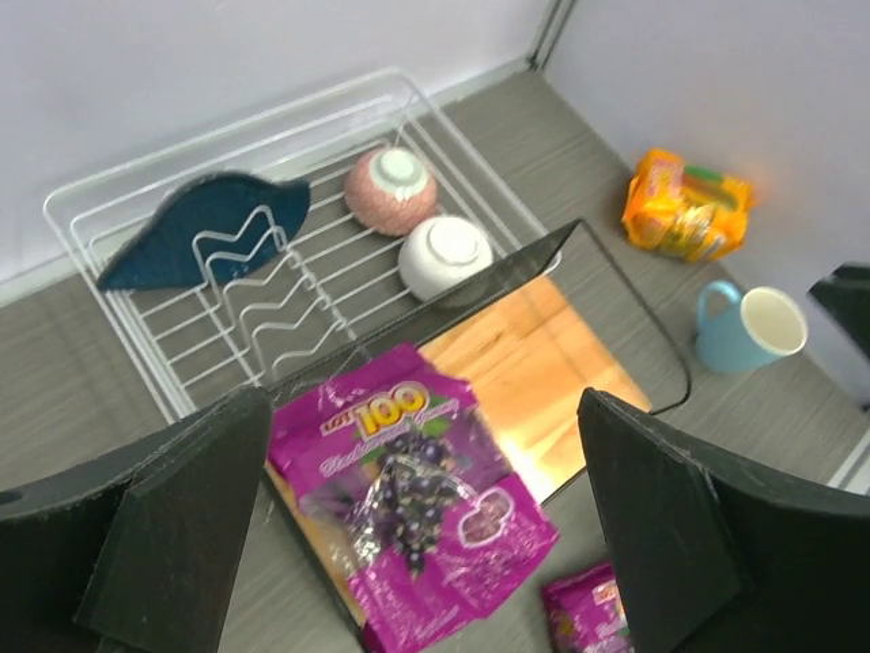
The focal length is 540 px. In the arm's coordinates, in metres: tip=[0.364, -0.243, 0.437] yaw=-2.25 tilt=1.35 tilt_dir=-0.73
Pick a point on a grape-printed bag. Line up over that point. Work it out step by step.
Grape-printed bag: pixel (388, 455)
Spot straight below the gripper: (367, 496)
Gap right in the picture ≈ 0.010 m
Gap up in the picture ≈ 0.024 m
Picture right, in the arm's axes = (cos(yaw), sin(yaw)) = (cos(-2.25), sin(-2.25)) = (-0.628, -0.778)
Picture up, in the arm's axes = (-sin(yaw), cos(yaw)) = (0.778, -0.628)
Move = gap right × picture right + gap up × picture up = 0.010 × (-0.628, -0.778) + 0.024 × (0.778, -0.628) = (0.012, -0.023) m
Target = tip + move = (0.364, -0.243) + (0.012, -0.023) = (0.376, -0.266) m
Distance to move = √(0.012² + (-0.023)²) = 0.026 m
Lined up before the move (within 0.02 m)? 0.026 ≥ 0.02, so no
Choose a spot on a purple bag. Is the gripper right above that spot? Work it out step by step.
Purple bag: pixel (585, 606)
Spot straight below the gripper: (367, 496)
Gap right in the picture ≈ 0.219 m
Gap up in the picture ≈ -0.060 m
Picture right, in the arm's axes = (cos(yaw), sin(yaw)) = (cos(-2.25), sin(-2.25)) = (-0.628, -0.778)
Picture up, in the arm's axes = (-sin(yaw), cos(yaw)) = (0.778, -0.628)
Move = gap right × picture right + gap up × picture up = 0.219 × (-0.628, -0.778) + (-0.060) × (0.778, -0.628) = (-0.184, -0.133) m
Target = tip + move = (0.364, -0.243) + (-0.184, -0.133) = (0.180, -0.376) m
Distance to move = √((-0.184)² + (-0.133)²) = 0.227 m
Lined up (within 0.02 m)? 0.227 ≥ 0.02, so no
